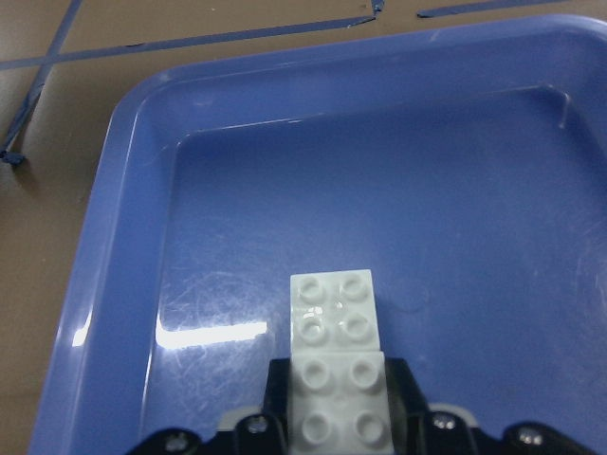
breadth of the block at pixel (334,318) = 3.1 centimetres
